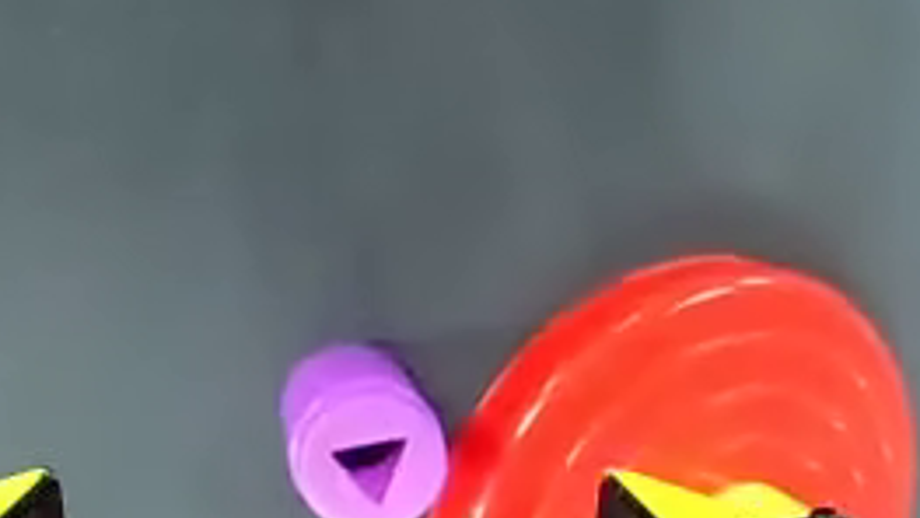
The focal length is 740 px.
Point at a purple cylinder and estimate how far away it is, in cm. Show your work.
Location: (365, 432)
Opposite edges: (290, 474), (428, 405)
Apparent span = sqrt((428 - 290)^2 + (474 - 405)^2) = 154 px
Physical span ≈ 3.0 cm
Distance from the camera = focal length * physical span / apparent span = 740 * 3.0 / 154 = 14.4 cm
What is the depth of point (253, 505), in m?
0.188
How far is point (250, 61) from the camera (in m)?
0.191
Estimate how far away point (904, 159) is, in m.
0.205
